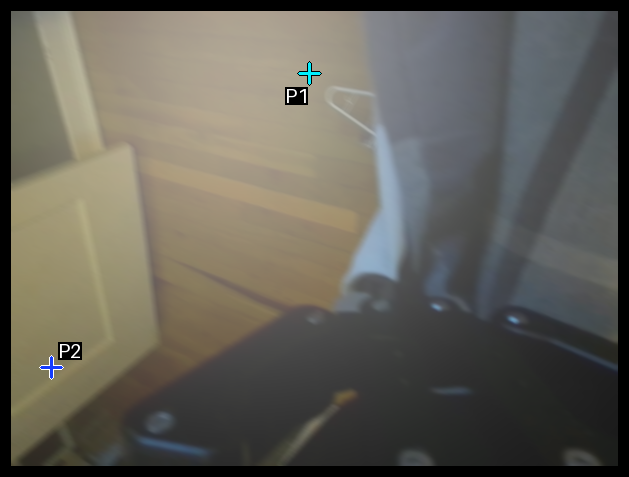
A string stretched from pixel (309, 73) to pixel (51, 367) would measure one hundred thirty-nine centimetres.
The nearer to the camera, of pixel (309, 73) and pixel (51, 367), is pixel (309, 73).
